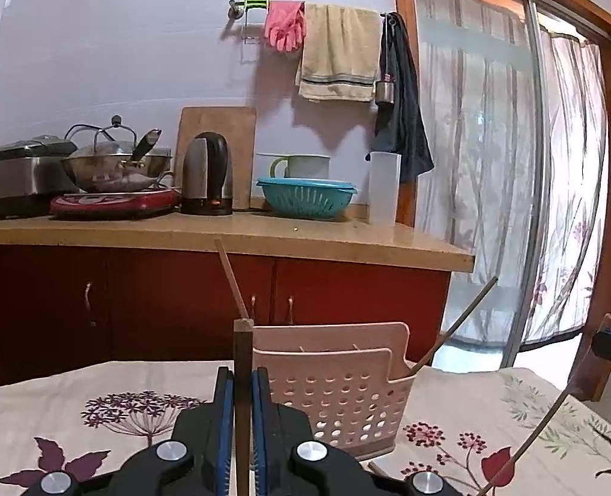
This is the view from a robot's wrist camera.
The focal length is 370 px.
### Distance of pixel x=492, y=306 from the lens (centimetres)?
153.2 cm.

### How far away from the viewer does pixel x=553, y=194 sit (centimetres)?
150.7 cm.

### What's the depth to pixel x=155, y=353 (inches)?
28.6 in.

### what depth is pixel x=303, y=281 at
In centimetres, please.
71.5 cm.

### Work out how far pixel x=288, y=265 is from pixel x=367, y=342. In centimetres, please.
33.0 cm.

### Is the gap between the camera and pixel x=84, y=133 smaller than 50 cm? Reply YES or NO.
NO.

